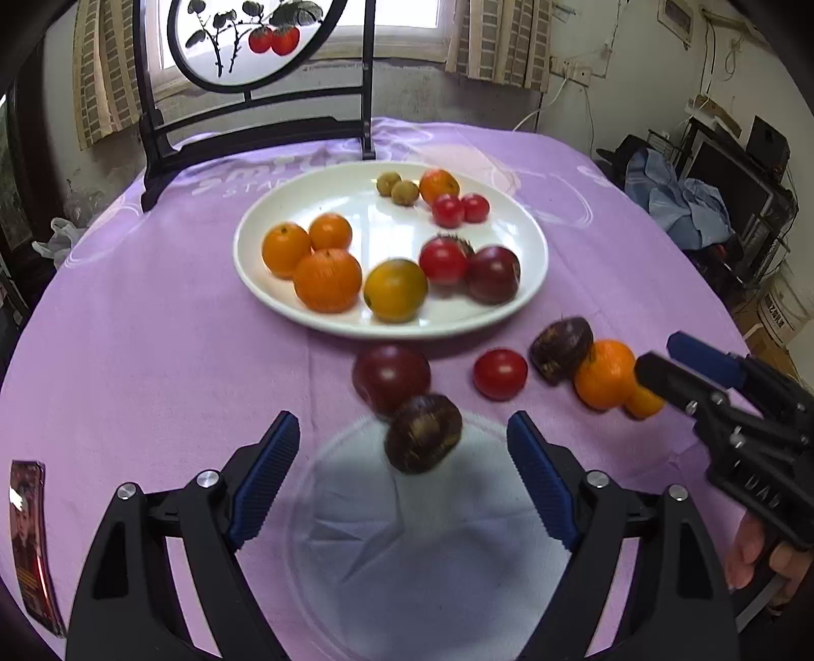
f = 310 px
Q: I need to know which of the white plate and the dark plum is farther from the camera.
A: white plate
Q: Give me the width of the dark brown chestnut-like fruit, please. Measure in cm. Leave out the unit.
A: 4.1
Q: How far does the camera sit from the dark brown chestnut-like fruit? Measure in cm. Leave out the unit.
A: 13.2
